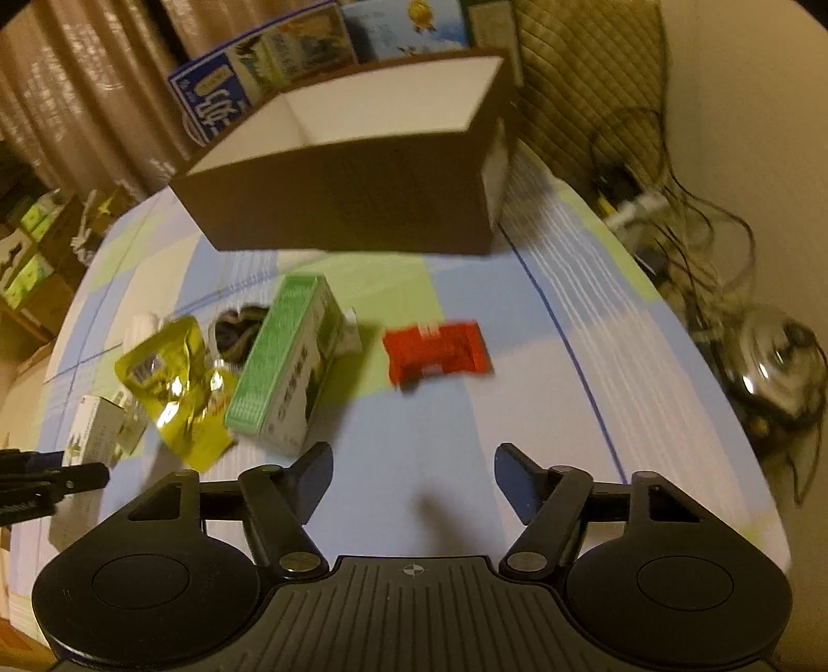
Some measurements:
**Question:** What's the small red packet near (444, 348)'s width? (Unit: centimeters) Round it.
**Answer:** about 3cm

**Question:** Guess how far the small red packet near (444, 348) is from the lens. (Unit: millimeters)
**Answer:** about 249mm

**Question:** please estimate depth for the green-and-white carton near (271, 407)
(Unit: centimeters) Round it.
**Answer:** about 21cm

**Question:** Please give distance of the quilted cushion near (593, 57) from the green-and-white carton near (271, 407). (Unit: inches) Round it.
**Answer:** about 32in

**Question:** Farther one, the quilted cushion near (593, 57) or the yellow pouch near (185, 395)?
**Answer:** the quilted cushion

